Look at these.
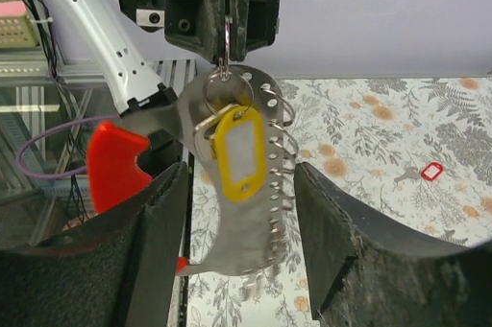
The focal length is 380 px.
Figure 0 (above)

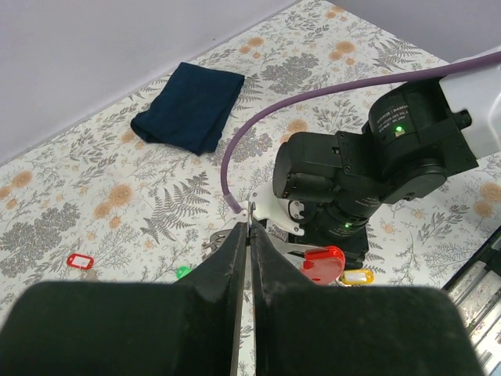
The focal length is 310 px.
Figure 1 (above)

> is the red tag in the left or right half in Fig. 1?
left
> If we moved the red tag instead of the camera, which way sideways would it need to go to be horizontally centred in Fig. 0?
left
